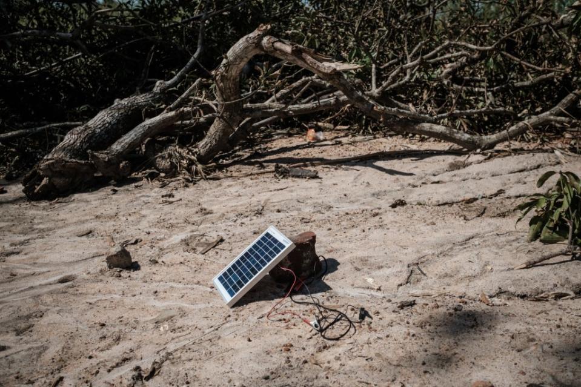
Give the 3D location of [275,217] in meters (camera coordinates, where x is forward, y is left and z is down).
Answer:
(3.74, 0.12, 0.20)

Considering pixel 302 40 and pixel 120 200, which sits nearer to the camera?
pixel 120 200

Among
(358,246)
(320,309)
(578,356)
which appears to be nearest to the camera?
(578,356)

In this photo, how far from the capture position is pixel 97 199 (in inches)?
181

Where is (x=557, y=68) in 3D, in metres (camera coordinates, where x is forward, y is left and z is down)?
(5.07, -2.92, -1.37)

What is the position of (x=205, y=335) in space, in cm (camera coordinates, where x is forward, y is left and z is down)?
(240, 44, 74)

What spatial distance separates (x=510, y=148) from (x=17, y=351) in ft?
14.6

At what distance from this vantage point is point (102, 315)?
2.65 meters

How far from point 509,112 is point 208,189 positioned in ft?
11.0

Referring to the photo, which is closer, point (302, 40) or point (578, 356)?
point (578, 356)

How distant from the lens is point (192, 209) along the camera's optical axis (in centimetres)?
411

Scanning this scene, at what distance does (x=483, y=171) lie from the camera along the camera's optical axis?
4.21 meters

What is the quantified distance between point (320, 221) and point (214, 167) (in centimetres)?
193

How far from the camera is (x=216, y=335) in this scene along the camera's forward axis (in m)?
2.38

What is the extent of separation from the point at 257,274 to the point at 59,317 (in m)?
1.16

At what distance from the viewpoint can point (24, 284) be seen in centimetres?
305

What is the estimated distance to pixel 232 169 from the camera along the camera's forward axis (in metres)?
5.09

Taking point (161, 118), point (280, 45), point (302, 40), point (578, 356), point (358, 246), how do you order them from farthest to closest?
point (302, 40)
point (161, 118)
point (280, 45)
point (358, 246)
point (578, 356)

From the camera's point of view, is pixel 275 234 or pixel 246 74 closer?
pixel 275 234

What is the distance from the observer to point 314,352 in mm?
2191

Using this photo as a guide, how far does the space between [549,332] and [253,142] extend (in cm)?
436

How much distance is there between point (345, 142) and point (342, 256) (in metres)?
2.84

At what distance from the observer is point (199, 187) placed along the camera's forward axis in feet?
15.2
